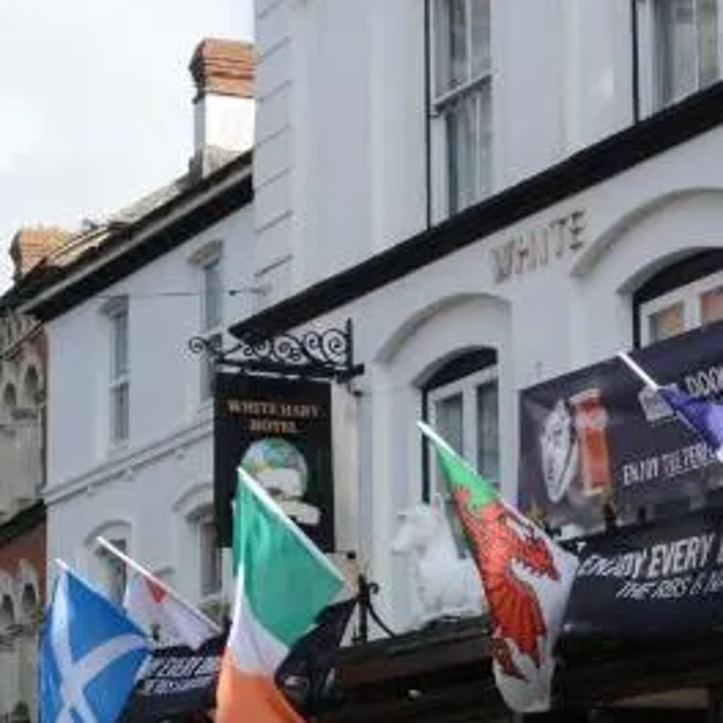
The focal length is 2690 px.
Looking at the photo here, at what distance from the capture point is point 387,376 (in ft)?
64.1

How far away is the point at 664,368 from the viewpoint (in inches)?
620

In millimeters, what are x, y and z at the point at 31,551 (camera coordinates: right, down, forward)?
(-4389, 2534, 35652)

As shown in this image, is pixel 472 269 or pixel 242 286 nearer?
pixel 472 269

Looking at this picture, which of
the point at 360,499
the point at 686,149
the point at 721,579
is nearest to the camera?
the point at 721,579

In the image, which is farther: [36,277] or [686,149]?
[36,277]

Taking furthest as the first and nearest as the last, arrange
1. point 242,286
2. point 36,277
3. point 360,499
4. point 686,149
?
1. point 36,277
2. point 242,286
3. point 360,499
4. point 686,149

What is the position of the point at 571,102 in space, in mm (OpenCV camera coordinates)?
(1348, -1669, 17553)

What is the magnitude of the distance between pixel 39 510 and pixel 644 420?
65.2 feet

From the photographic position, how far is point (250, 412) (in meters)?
19.3

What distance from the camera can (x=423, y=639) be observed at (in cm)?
1553

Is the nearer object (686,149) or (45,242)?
(686,149)

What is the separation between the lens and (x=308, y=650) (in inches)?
675

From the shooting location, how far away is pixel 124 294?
31721 mm

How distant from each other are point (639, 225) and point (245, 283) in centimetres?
1220

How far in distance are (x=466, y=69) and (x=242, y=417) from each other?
2949mm

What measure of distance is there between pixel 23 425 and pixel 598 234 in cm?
2082

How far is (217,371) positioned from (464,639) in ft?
17.7

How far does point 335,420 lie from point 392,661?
4290mm

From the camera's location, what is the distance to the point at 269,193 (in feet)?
70.1

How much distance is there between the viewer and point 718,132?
15941mm

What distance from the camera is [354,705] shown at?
1641 centimetres

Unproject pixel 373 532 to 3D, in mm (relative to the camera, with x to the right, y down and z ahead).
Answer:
(89, 1236, 19479)
